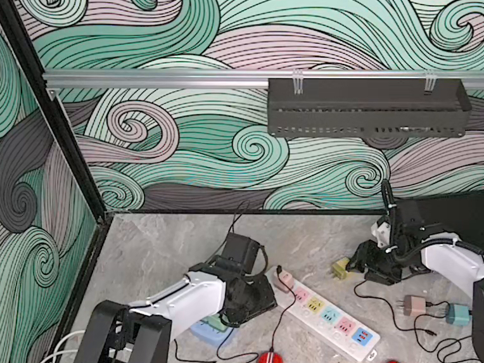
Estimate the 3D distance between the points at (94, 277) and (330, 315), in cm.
57.3
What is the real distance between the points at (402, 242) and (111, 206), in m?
0.831
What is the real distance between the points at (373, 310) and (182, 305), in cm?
55.1
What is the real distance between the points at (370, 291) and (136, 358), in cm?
65.0
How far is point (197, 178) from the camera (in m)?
1.221
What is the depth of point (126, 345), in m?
0.561
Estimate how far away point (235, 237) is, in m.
0.806
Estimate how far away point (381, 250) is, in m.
0.963
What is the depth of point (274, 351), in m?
0.965
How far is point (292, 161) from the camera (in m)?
1.164
